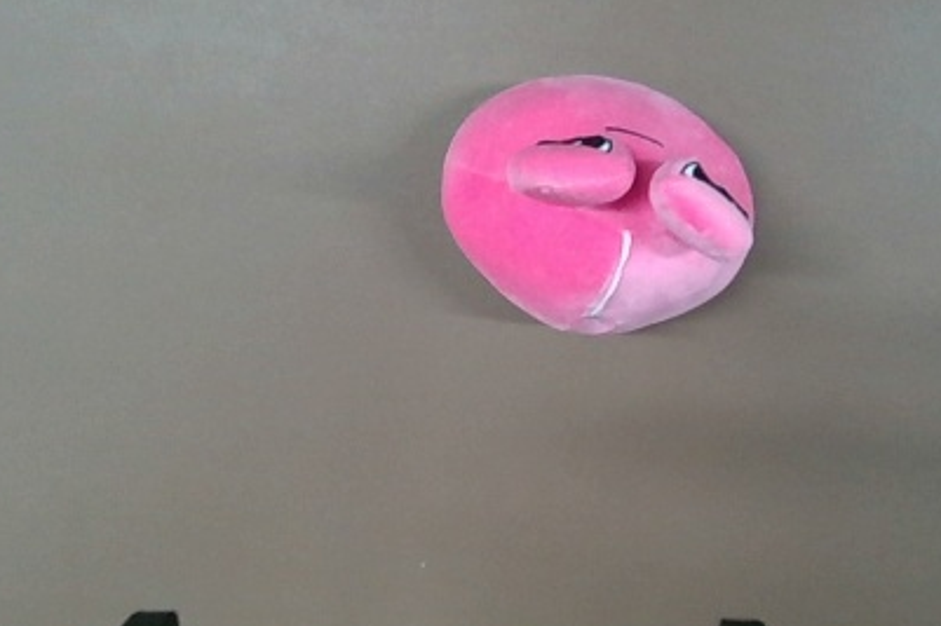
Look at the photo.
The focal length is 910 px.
Prompt: What's the camera depth reading for the pink toy at (597, 200), in mm? A rough figure will do. Just the number.
Response: 441

Prompt: Measure the width of the pink toy at (597, 200) from the image. [mm] A rough figure will do. Just the number.
Response: 168

